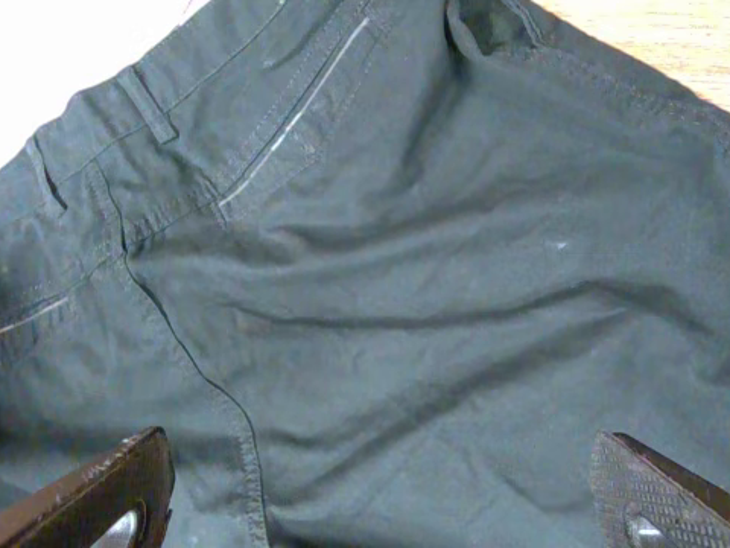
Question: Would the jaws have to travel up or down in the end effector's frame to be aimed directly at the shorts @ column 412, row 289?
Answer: It's down in the gripper's frame.

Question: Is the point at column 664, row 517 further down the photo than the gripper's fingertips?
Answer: Yes.

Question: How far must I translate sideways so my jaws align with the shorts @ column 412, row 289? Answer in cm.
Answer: From here, 1.0 cm to the right.

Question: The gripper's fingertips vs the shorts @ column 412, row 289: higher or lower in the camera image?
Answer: In the camera image, the gripper's fingertips appear lower than the shorts @ column 412, row 289.

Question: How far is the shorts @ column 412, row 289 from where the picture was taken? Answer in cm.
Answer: Close to 25.6 cm.

